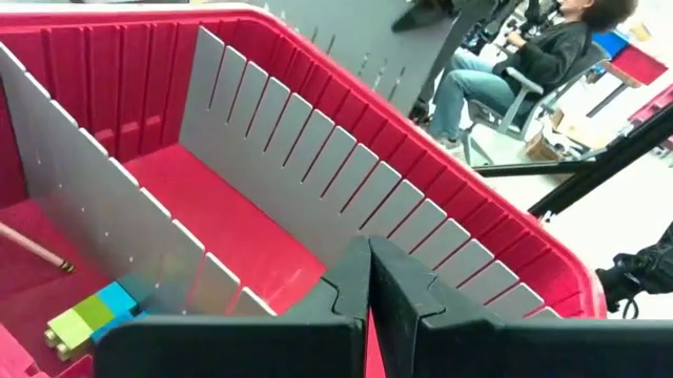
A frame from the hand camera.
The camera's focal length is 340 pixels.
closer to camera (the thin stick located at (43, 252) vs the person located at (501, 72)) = The thin stick.
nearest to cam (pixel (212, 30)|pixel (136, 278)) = Pixel (136, 278).
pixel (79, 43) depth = 11.3 inches.
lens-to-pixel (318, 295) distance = 2.6 inches.
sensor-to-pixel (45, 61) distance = 10.9 inches.
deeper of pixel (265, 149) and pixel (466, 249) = Pixel (265, 149).
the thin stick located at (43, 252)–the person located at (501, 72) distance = 87.2 inches.
